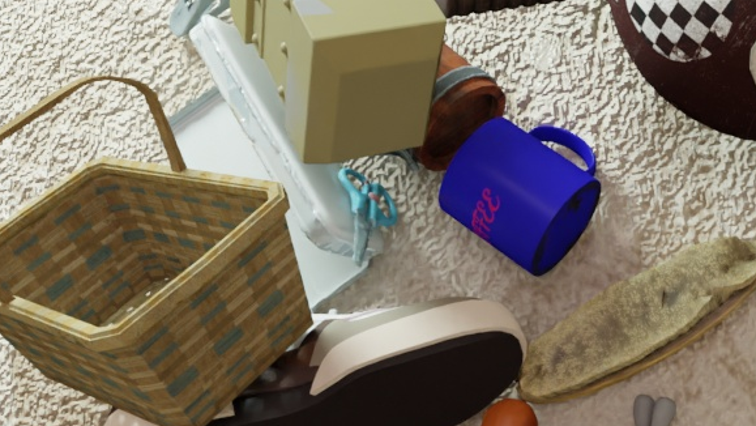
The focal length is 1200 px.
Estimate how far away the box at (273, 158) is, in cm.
86.6
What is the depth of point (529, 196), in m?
0.806
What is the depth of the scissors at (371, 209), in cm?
83.0
